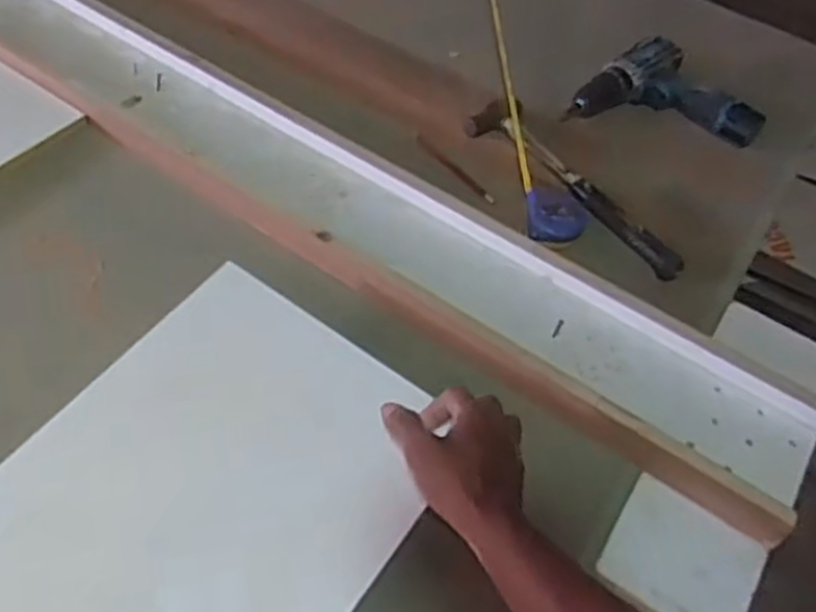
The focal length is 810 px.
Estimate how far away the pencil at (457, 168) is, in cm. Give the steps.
Opposite edges: (416, 137), (494, 203)
True size parallel to the image plane: about 12.3 cm
Size in pixels = sqrt((494 - 416)^2 + (203 - 137)^2) = 102 px
Distance = focal length * true size / size in pixels = 810 * 12.3 / 102 = 97.7 cm
